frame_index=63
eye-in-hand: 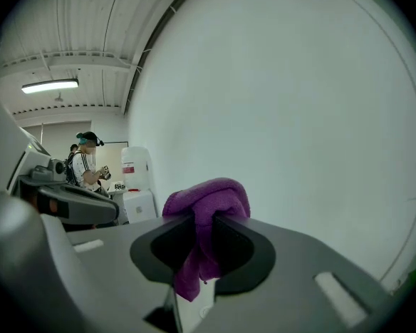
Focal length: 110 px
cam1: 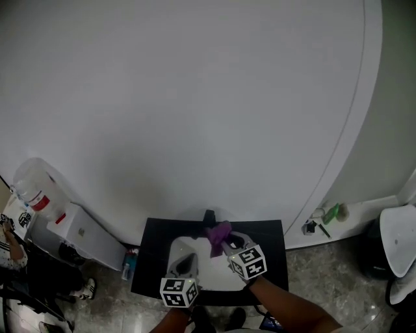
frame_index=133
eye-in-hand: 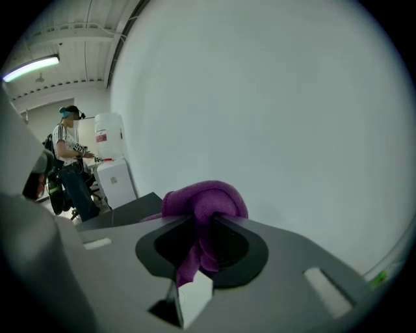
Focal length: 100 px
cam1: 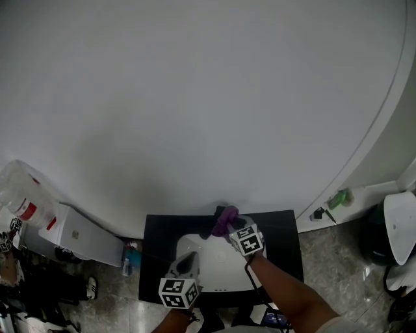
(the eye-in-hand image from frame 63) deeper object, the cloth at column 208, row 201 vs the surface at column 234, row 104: surface at column 234, row 104
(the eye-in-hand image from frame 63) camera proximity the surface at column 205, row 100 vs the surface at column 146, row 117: surface at column 205, row 100
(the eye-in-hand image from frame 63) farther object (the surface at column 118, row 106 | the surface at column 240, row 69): surface at column 118, row 106
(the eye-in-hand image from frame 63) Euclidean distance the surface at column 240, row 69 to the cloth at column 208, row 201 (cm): 39.1
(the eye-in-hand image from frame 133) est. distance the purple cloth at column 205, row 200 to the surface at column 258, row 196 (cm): 10.7
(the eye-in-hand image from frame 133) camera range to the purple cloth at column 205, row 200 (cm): 10.1
